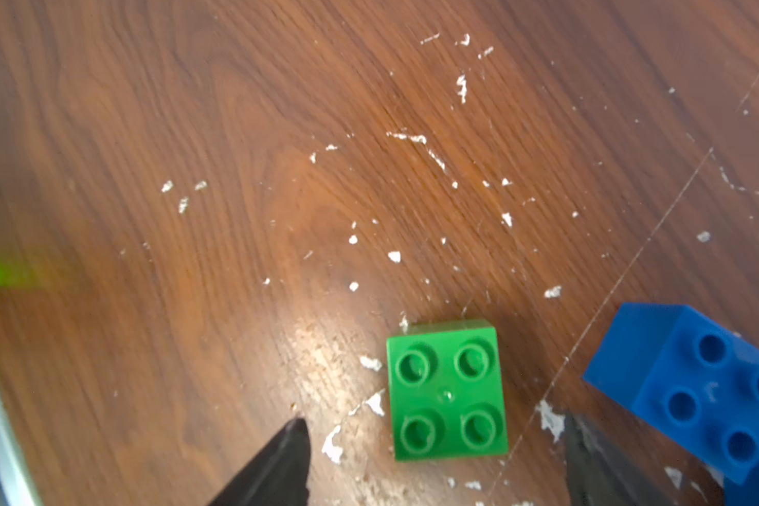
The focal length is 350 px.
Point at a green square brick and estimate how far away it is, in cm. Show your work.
Pixel: (446, 376)
Opposite edges: (390, 396), (502, 386)
Size in the image = √((502 - 390)² + (396 - 386)²) = 112 px
Actual size ≈ 3.3 cm
Distance = focal length × actual size / size in the image = 350 × 3.3 / 112 = 10.3 cm
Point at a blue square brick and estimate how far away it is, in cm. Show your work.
Pixel: (672, 365)
Opposite edges: (659, 429), (725, 329)
Size in the image = √((725 - 659)² + (429 - 329)²) = 120 px
Actual size ≈ 3.1 cm
Distance = focal length × actual size / size in the image = 350 × 3.1 / 120 = 9.0 cm
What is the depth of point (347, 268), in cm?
14.3
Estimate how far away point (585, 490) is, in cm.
8.1
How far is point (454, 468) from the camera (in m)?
0.129
